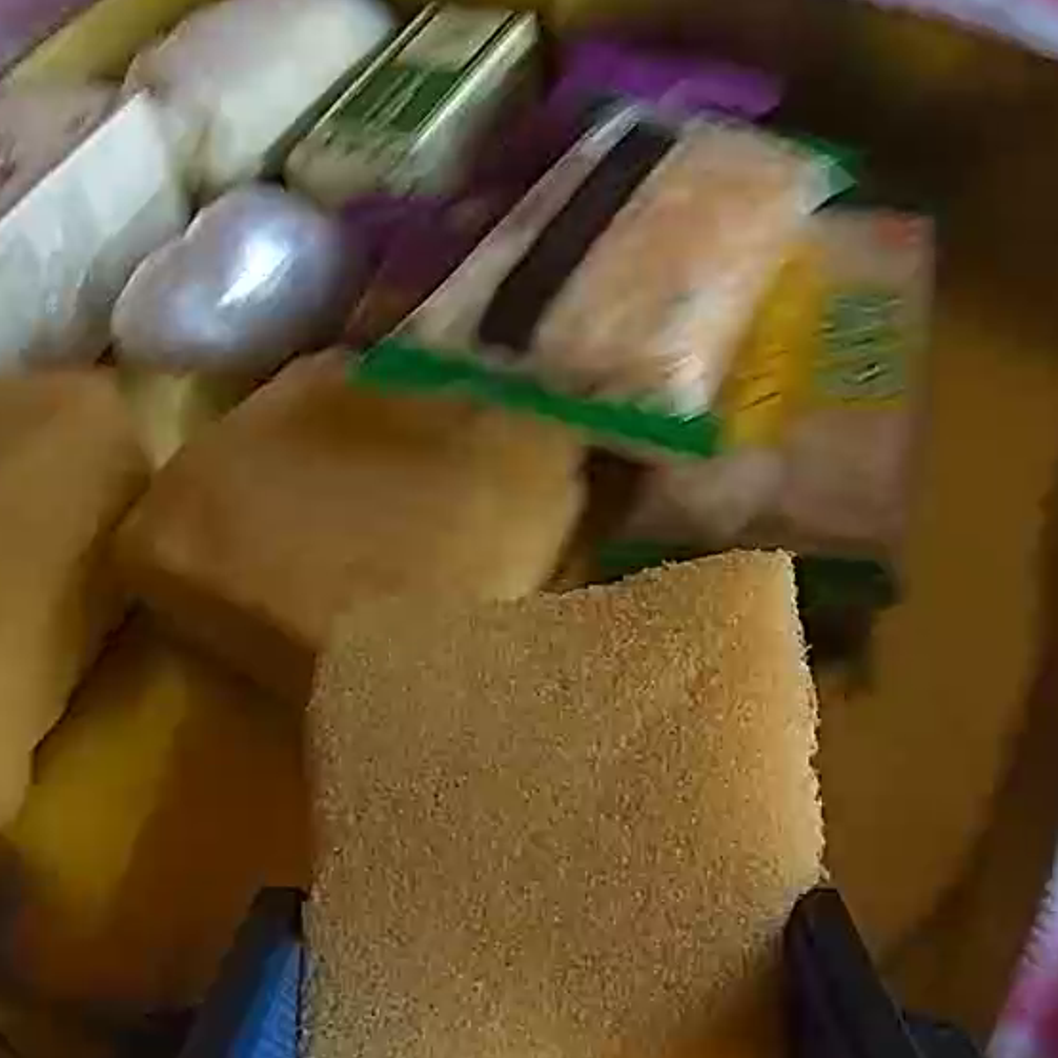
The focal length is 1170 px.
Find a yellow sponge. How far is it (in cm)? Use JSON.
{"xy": [565, 797], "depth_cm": 11.7}
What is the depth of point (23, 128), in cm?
24.1
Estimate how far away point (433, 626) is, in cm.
12.7
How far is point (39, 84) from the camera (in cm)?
25.2
